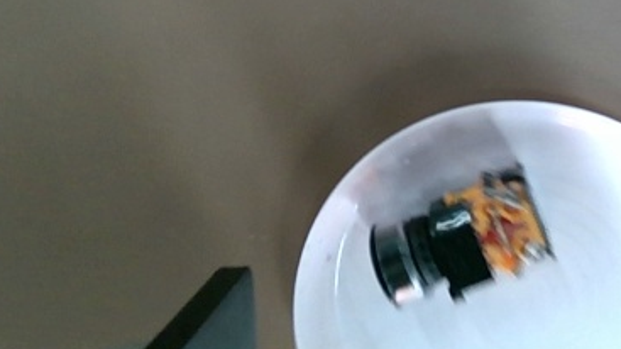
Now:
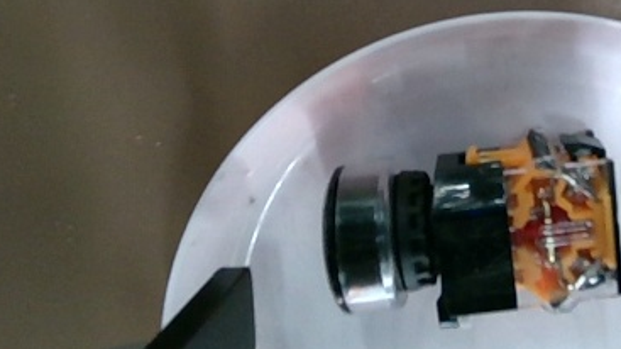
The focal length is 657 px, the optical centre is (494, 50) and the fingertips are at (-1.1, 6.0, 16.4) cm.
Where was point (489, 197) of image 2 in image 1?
[461, 222]
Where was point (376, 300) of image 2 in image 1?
[413, 296]
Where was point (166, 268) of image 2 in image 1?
[287, 312]
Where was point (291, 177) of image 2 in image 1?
[348, 236]
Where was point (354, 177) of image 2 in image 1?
[383, 229]
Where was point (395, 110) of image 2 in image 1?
[399, 181]
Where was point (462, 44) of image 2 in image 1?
[429, 134]
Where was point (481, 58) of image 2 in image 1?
[443, 138]
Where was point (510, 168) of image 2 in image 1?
[470, 201]
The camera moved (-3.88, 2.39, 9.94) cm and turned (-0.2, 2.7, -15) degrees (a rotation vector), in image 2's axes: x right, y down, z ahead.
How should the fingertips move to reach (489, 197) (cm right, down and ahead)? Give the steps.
Same point in image 1: (461, 222)
Lens distortion: small
Corrected for the turn = (461, 222) rotated by (0.2, -2.7, 15) degrees = (387, 202)
Disparity in x = 387 − 489 = -102 px
Pixels from centre = 387 − 494 = -107 px
Depth = (focal length × move right − pixels from centre × move ahead) / disparity = (657 × (-3.88) − (-107) × 9.94) / (-102) = (-2549.16 − (-1063.58)) / (-102) = -1485.58 / (-102) = 14.6 cm
Right of the camera = (x − centre x) × depth / focal length = (489 − 494) × 14.6 / 657 = -0.1 cm
Down from the camera = (y − centre y) × depth / focal length = (197 − 50) × 14.6 / 657 = 3.3 cm
Offset = (right, down, depth) − fingertips = (-0.1, 3.3, 14.6) − (-1.1, 6.0, 16.4) = (1.0, -2.7, -1.8) cm
Between the fingers? no
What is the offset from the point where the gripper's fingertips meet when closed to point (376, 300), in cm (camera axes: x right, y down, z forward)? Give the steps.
Same point in image 1: (413, 296)
Lens distortion: small
Corrected for the turn = (413, 296) rotated by (0.2, -2.7, 15) degrees = (321, 262)
Disparity in x = 321 − 376 = -55 px
Pixels from centre = 321 − 494 = -173 px
Depth = (focal length × move right − pixels from centre × move ahead) / disparity = (657 × (-3.88) − (-173) × 9.94) / (-55) = (-2549.16 − (-1719.62)) / (-55) = -829.54 / (-55) = 15.1 cm
Right of the camera = (x − centre x) × depth / focal length = (376 − 494) × 15.1 / 657 = -2.7 cm
Down from the camera = (y − centre y) × depth / focal length = (300 − 50) × 15.1 / 657 = 5.7 cm
Offset = (right, down, depth) − fingertips = (-2.7, 5.7, 15.1) − (-1.1, 6.0, 16.4) = (-1.6, -0.3, -1.3) cm
Between the fingers? yes
